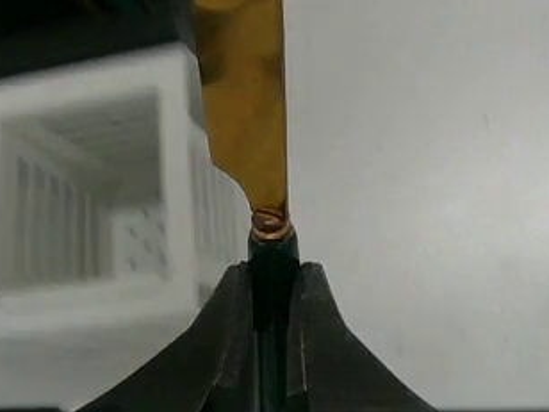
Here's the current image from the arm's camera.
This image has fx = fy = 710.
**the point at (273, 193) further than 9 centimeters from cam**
yes

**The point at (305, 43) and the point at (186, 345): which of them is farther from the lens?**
the point at (305, 43)

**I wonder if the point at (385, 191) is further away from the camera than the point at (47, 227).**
yes

